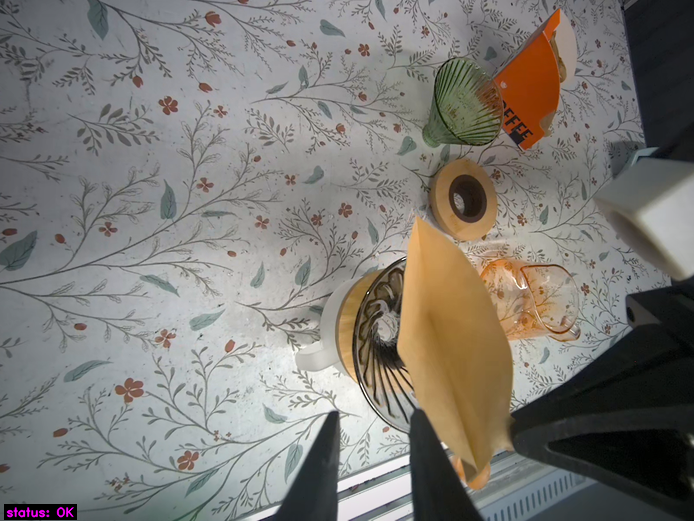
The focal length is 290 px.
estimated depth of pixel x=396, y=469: 330 millimeters
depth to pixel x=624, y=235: 102 millimeters
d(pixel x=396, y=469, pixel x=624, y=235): 328 millimeters
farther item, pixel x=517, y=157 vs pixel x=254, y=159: pixel x=517, y=157
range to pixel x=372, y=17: 384 millimeters
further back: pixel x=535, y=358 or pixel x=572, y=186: pixel x=572, y=186
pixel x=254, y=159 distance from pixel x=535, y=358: 446 millimeters
